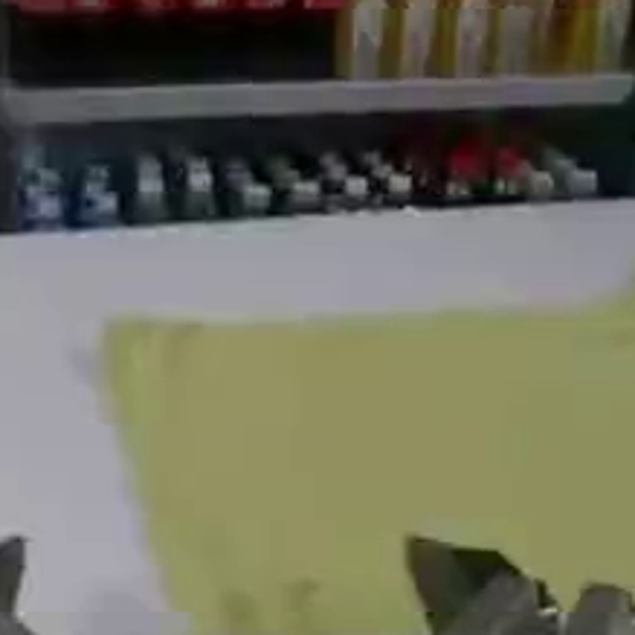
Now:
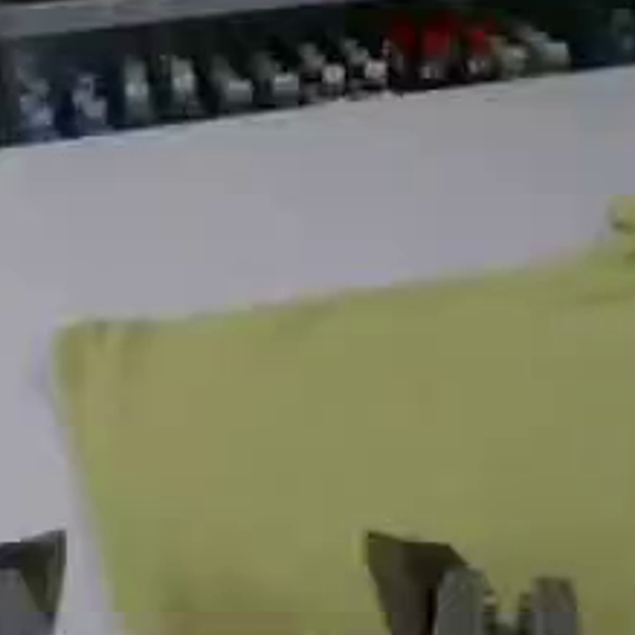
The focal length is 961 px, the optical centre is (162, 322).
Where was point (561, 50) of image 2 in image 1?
[589, 179]
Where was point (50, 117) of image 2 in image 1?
[58, 208]
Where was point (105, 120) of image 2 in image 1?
[116, 214]
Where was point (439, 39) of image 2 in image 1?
[465, 158]
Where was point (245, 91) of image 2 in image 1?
[262, 196]
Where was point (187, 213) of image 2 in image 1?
[228, 323]
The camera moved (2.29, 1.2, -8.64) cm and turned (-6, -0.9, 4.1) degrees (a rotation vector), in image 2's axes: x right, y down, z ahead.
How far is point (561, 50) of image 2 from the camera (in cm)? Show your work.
In image 1: (589, 179)
Lens distortion: small
With the camera's turn undone = (589, 179) rotated by (6, 0.9, -4.1) degrees = (602, 41)
Parallax in x = 602 - 561 = 41 px
Pixels from centre = 602 - 162 = 440 px
Depth = (focal length * move right - pixels from centre * move ahead) / parallax = (961 * 2.29 - 440 * (-8.64)) / 41 = (2200.69 - (-3801.6)) / 41 = 6002.29 / 41 = 146.4 cm
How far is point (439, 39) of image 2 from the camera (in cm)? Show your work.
In image 1: (465, 158)
Lens distortion: small
With the camera's turn undone = (465, 158) rotated by (6, 0.9, -4.1) degrees = (473, 28)
Parallax in x = 473 - 439 = 34 px
Pixels from centre = 473 - 162 = 311 px
Depth = (focal length * move right - pixels from centre * move ahead) / parallax = (961 * 2.29 - 311 * (-8.64)) / 34 = (2200.69 - (-2687.04)) / 34 = 4887.73 / 34 = 143.8 cm
